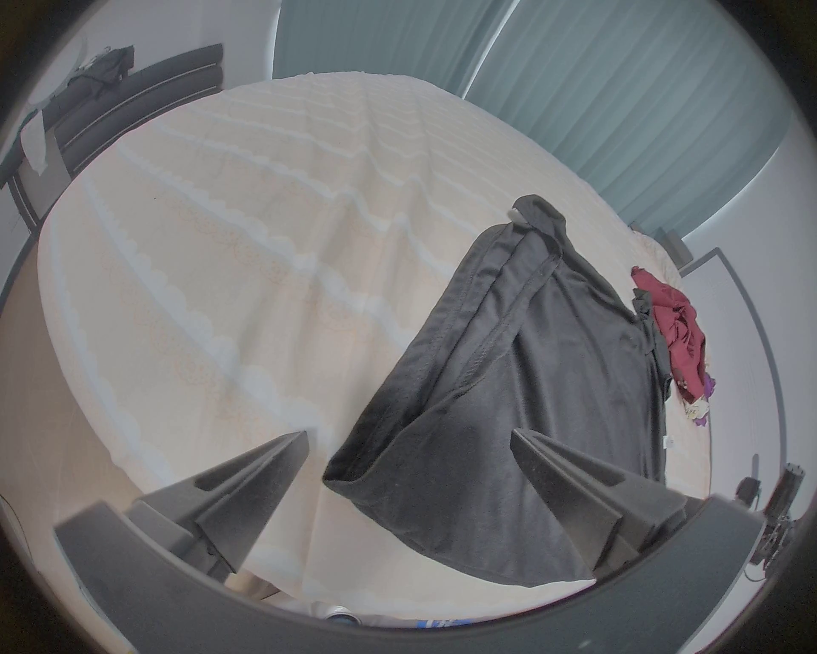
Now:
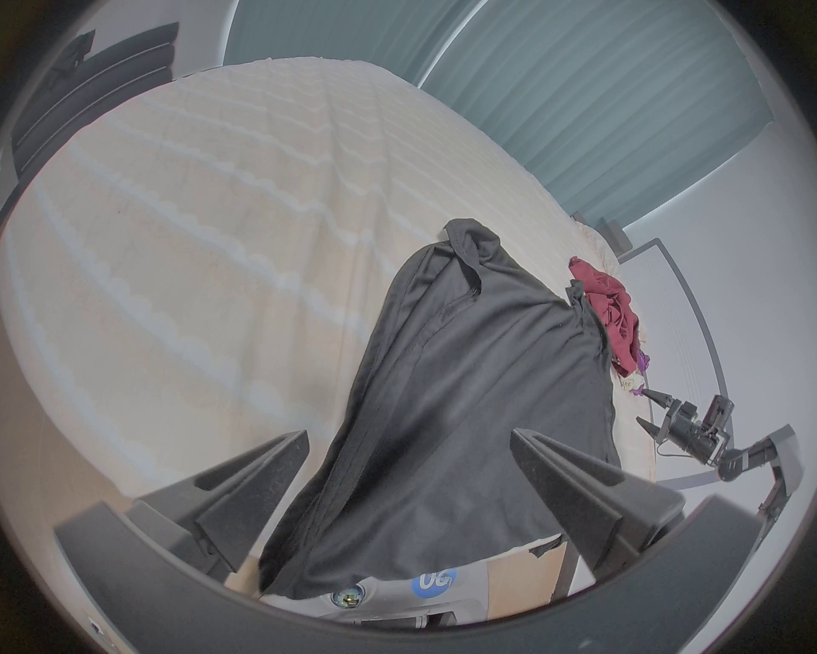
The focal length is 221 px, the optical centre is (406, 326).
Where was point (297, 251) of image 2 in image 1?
[321, 233]
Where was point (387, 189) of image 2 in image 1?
[427, 180]
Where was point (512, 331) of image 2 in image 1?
[573, 338]
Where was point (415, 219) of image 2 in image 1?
[458, 210]
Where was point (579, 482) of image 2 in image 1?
on the gripper
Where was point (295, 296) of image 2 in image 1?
[312, 277]
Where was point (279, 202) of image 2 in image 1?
[310, 188]
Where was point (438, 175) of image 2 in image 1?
[484, 172]
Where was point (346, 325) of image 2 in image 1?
[367, 312]
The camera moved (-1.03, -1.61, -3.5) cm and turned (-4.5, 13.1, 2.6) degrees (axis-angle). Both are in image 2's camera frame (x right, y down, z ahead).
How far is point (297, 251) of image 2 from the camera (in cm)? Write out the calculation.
Match in image 1: (321, 233)
Lens distortion: too large to triangulate
Depth by eye ≈ 16.1 cm
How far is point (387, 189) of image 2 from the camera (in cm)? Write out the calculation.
Match in image 1: (427, 180)
Lens distortion: too large to triangulate
Depth by eye ≈ 24.8 cm
